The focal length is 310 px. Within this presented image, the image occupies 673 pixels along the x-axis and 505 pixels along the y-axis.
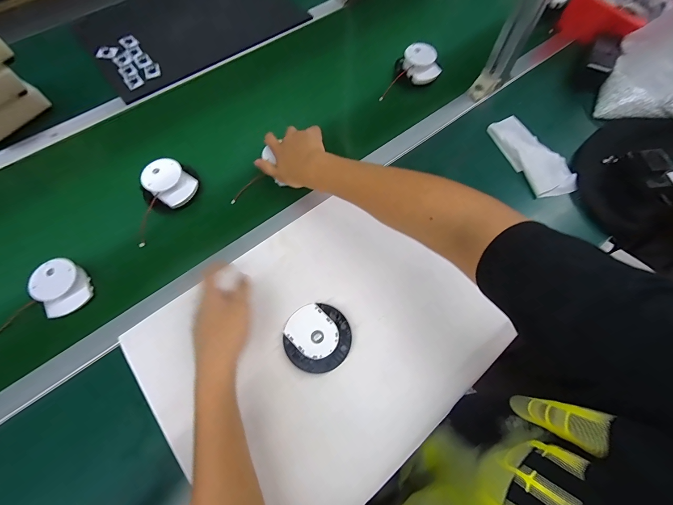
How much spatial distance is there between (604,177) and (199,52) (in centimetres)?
93.9

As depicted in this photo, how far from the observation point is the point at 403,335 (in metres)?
0.511

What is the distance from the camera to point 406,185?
0.353 m

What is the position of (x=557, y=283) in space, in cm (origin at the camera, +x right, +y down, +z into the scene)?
(18.8, 2.6, 26.4)

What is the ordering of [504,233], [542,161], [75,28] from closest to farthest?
[504,233]
[542,161]
[75,28]

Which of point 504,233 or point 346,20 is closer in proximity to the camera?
point 504,233

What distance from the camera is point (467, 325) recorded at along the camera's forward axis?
1.584 ft

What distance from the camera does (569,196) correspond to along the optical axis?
0.565 metres

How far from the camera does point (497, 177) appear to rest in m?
0.600

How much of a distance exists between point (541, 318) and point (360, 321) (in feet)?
0.985

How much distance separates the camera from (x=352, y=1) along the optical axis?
79.0 cm

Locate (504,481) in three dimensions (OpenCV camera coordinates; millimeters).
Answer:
(144, 197, 266)

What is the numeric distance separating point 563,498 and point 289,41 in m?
1.009

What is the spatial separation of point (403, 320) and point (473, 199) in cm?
25.2

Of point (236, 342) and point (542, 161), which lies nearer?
point (236, 342)

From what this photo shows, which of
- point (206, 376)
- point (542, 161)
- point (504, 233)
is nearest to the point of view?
point (504, 233)

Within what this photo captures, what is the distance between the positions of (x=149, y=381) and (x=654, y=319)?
551mm

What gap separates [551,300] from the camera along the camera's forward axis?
263 mm

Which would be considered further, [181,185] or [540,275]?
[181,185]

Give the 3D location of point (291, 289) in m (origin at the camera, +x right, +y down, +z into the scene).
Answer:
(-0.076, 0.062, 0.520)

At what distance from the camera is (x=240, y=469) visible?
1.016 feet

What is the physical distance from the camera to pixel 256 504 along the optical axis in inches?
12.39

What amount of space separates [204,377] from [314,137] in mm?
372
